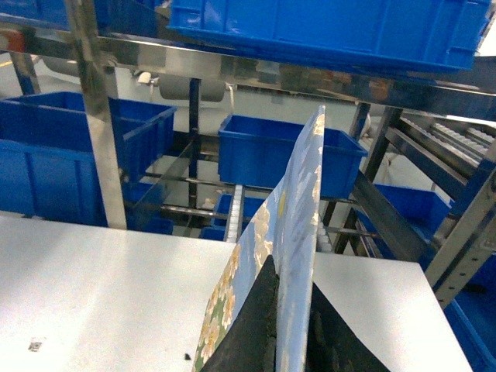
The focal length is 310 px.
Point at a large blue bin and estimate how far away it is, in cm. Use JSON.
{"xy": [422, 35], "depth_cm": 39.7}
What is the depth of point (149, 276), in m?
0.521
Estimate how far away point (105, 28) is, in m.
0.404
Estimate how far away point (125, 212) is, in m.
0.580
